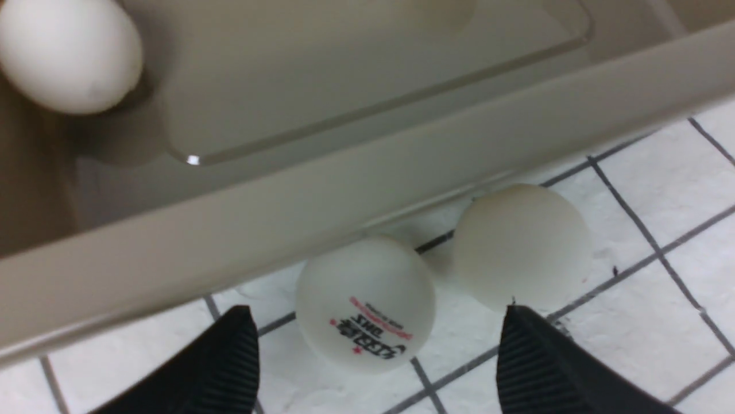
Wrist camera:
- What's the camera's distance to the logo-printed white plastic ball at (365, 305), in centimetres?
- about 13.5 cm
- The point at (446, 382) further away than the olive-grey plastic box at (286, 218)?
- yes
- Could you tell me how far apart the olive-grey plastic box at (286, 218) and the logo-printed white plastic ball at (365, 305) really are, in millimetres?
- about 58 mm
